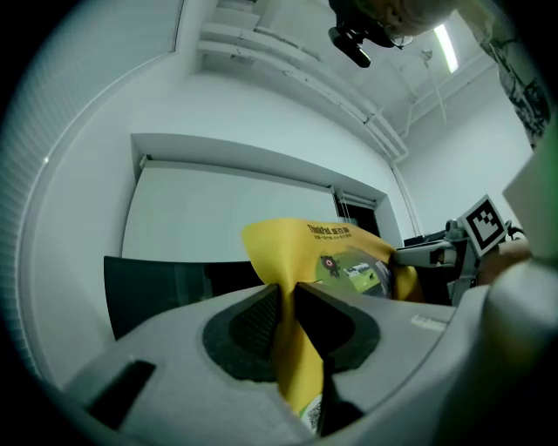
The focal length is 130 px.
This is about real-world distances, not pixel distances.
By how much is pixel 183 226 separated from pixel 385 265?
684mm

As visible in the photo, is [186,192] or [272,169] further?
[272,169]

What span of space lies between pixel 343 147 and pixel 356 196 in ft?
1.650

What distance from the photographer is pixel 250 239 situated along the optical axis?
14.8cm

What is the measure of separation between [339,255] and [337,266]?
1.8cm

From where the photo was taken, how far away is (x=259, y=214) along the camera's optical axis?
678 millimetres

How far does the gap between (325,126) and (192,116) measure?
119.3 cm

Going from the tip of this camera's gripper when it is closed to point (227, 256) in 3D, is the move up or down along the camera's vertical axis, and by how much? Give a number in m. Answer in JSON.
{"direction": "down", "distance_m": 0.103}

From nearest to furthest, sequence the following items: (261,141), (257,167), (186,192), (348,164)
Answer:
(186,192)
(261,141)
(257,167)
(348,164)

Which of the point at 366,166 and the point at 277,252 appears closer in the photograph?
the point at 277,252

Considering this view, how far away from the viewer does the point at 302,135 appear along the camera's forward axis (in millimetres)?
865

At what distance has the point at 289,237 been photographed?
5.84 inches

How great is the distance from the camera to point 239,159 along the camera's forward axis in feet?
2.195

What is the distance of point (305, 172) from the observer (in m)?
0.836

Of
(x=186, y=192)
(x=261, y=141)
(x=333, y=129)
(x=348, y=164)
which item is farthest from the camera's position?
(x=333, y=129)

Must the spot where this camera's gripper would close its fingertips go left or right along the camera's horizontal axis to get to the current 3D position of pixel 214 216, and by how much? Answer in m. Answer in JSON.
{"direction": "left", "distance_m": 0.322}

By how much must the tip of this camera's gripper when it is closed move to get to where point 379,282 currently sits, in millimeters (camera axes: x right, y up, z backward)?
(135, -36, -46)

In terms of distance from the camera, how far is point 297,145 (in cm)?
78.5

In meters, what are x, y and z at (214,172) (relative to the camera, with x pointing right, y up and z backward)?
(-0.354, 0.258, -0.634)

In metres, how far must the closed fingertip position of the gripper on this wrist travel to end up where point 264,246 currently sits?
0.048

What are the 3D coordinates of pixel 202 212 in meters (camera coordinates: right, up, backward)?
(-0.364, 0.043, -0.555)

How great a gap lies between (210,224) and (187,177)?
0.278 meters

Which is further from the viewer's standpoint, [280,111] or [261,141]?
[280,111]

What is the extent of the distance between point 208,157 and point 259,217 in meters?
0.426

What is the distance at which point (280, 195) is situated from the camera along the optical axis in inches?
30.47

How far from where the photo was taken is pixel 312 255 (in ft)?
0.503

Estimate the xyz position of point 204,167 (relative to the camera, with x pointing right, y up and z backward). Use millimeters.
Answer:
(-411, 286, -616)
